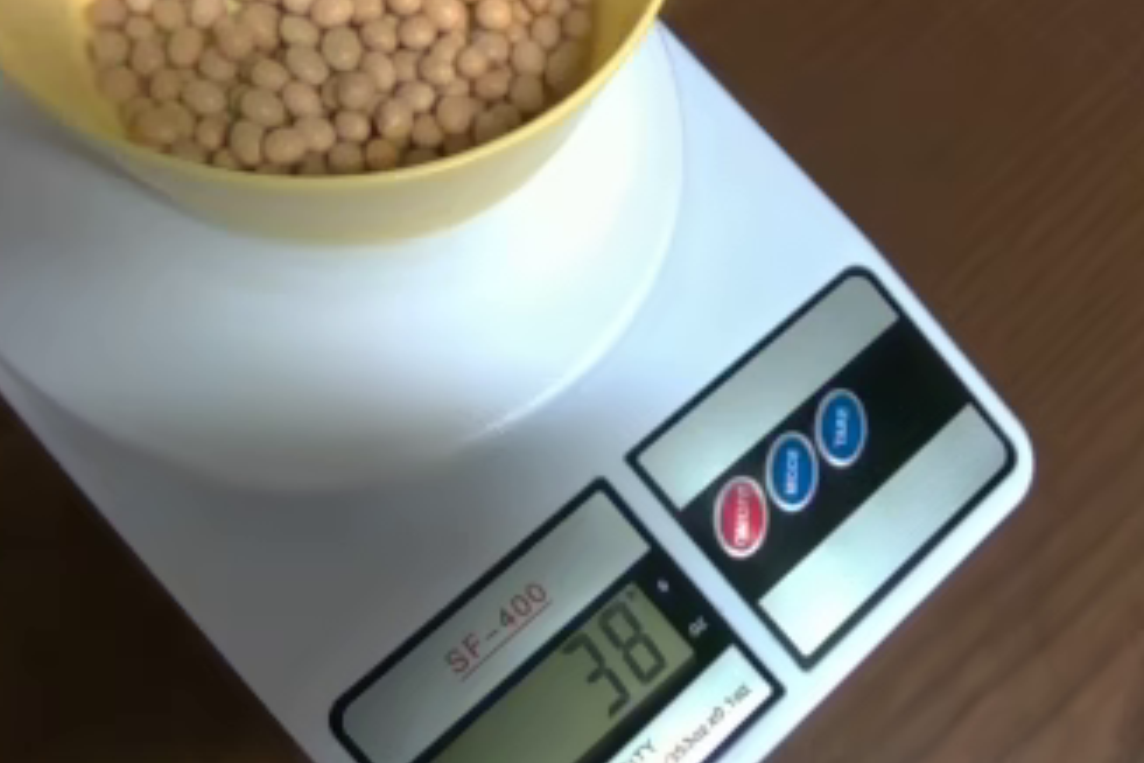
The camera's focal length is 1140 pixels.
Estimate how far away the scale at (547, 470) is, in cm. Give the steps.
Real size ≈ 14.9 cm
Opposite edges: (154, 572), (714, 85)
Size in the image = √((714 − 154)² + (572 − 85)²) = 742 px
Depth = focal length × real size / size in the image = 1140 × 14.9 / 742 = 22.9 cm
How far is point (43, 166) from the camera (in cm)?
20.2
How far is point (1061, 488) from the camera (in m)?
0.258
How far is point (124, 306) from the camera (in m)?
0.199
